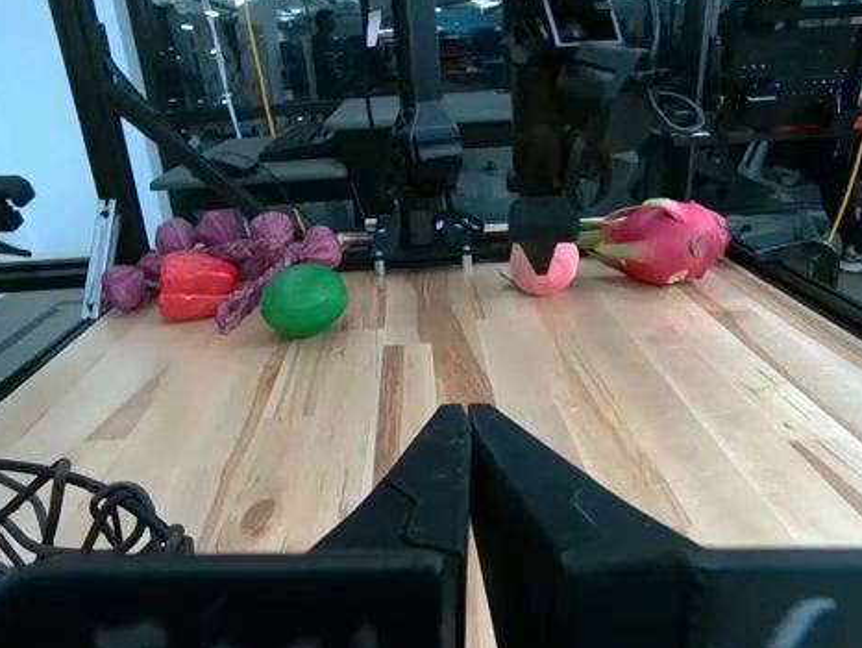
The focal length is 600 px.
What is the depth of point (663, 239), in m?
0.61
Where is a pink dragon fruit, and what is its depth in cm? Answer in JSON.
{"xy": [661, 239], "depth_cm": 60.6}
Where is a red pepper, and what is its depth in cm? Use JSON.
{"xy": [197, 276], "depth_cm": 61.5}
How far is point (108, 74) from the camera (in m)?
0.66
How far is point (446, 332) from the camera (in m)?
0.57
